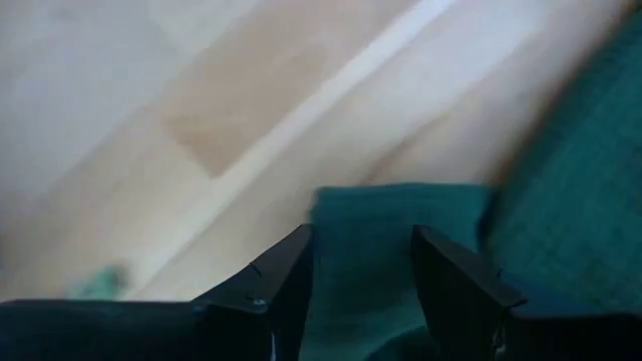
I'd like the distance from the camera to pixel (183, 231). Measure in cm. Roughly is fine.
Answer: 15
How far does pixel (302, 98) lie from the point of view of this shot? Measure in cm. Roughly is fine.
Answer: 14
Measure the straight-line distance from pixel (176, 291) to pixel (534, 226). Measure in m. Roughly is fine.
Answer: 0.15
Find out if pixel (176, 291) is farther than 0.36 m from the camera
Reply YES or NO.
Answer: NO
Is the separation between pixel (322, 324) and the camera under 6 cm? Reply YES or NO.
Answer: NO
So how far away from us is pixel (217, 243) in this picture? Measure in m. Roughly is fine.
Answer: 0.15
